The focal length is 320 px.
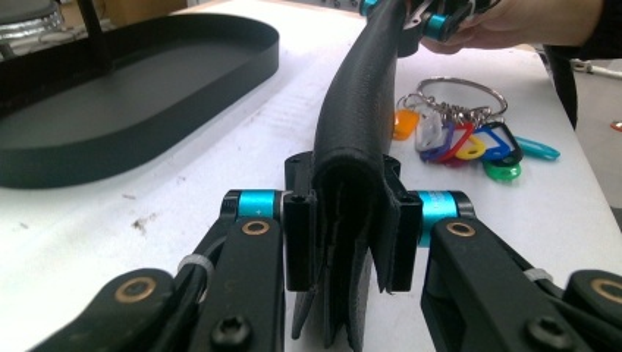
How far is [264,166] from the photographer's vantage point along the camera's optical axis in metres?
0.217

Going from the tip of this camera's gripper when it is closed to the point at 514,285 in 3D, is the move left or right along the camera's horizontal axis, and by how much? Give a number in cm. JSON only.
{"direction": "right", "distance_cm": 2.5}

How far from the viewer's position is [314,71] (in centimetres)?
34.9

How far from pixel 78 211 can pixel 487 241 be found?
19.9cm

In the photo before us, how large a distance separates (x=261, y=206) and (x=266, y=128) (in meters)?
0.173

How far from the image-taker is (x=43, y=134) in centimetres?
22.9

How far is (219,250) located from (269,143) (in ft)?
0.551

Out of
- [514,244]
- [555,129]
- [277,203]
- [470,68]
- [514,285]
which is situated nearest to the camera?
[514,285]

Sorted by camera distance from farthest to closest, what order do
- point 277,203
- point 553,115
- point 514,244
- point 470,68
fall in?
point 470,68 → point 553,115 → point 514,244 → point 277,203

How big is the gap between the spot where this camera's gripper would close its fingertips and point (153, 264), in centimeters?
10.3

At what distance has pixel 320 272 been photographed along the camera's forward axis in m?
0.093

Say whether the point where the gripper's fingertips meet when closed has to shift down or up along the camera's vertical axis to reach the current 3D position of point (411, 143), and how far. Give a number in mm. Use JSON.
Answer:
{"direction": "up", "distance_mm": 32}

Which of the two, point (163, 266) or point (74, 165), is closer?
point (163, 266)

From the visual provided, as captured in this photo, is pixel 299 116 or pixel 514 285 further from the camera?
pixel 299 116

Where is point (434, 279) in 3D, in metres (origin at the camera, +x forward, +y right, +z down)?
(0.074, 0.029, 0.024)

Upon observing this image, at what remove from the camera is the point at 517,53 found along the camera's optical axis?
46.0 cm

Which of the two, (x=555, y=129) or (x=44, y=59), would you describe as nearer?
(x=44, y=59)

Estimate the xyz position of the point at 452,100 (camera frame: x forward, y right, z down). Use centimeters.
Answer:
(32.1, 14.5, -7.5)

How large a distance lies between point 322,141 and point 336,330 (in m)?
0.062

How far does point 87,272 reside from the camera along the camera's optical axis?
148 mm

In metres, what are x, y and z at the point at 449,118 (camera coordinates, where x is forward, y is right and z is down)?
(0.261, 0.115, -0.047)

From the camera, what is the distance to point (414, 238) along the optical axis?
7.8 centimetres

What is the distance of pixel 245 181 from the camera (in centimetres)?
20.4

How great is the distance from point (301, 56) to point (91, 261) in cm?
30.8

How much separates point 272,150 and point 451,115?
154mm

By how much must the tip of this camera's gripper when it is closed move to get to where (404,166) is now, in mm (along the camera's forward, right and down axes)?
(115, 57, -12)

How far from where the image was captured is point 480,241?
0.223ft
